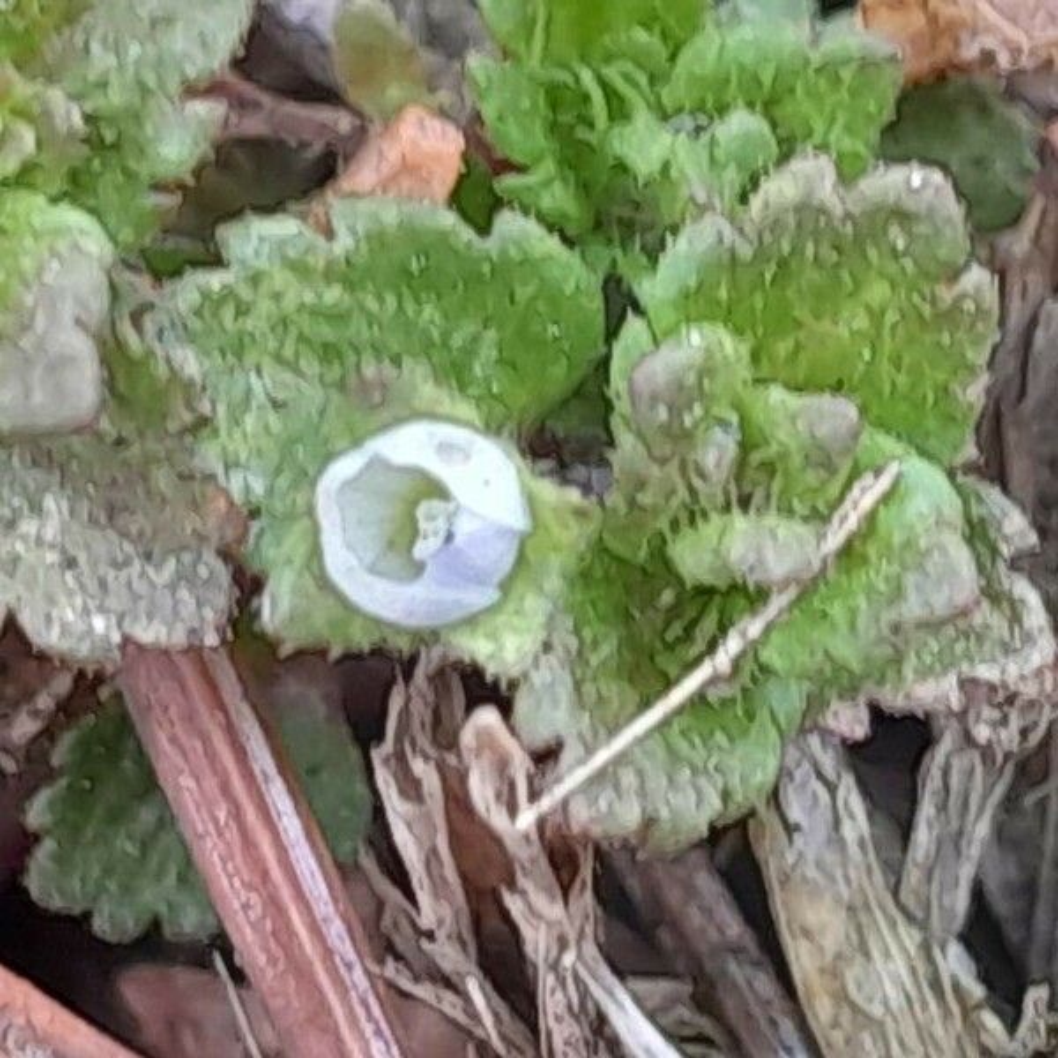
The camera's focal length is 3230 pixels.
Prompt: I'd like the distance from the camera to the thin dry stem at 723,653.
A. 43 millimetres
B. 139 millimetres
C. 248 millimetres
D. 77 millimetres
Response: D

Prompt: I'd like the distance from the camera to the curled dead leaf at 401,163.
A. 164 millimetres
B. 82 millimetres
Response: B

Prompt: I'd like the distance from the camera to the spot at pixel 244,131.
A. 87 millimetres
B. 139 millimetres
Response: A

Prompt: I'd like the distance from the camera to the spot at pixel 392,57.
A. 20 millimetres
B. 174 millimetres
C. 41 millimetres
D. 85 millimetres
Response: D

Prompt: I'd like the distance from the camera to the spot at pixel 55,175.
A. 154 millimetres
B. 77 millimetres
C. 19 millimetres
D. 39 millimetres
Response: B

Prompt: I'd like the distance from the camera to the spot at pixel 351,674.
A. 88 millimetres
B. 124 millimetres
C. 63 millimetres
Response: A

